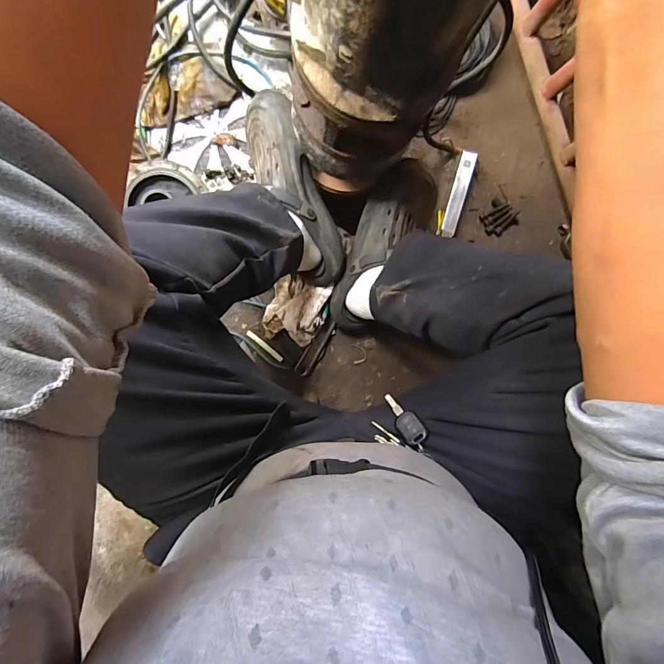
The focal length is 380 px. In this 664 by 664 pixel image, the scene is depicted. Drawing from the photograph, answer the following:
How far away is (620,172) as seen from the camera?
0.596 ft

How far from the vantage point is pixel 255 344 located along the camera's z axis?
2.484 feet

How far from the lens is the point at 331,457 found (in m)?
0.357

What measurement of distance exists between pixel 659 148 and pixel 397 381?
2.080ft

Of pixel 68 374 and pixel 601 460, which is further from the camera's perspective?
pixel 601 460

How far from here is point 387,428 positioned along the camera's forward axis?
1.483 feet

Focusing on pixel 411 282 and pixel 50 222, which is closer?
pixel 50 222

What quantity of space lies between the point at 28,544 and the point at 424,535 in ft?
0.768

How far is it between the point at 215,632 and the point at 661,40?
302 millimetres

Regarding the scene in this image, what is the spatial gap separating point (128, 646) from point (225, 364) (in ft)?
0.847

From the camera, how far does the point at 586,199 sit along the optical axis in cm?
20.1

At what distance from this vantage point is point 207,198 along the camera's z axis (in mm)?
504

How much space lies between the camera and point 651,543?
187mm

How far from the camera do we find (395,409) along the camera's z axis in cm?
45.9

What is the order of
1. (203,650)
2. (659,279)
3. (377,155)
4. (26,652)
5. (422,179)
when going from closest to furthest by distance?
(26,652)
(203,650)
(659,279)
(377,155)
(422,179)

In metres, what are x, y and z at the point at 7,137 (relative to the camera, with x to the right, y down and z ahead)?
(-0.098, -0.058, 0.116)

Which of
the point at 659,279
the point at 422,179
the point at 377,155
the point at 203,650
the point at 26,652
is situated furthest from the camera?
the point at 422,179

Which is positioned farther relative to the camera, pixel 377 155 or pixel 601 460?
pixel 377 155

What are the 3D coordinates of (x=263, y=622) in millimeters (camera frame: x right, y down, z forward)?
(-33, 138, 176)

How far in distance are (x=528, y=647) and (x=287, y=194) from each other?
0.584 meters

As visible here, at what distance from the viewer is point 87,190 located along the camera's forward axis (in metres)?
0.138

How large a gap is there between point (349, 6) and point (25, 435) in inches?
13.21

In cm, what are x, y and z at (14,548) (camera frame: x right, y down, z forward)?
(-8.5, 5.8, 9.9)
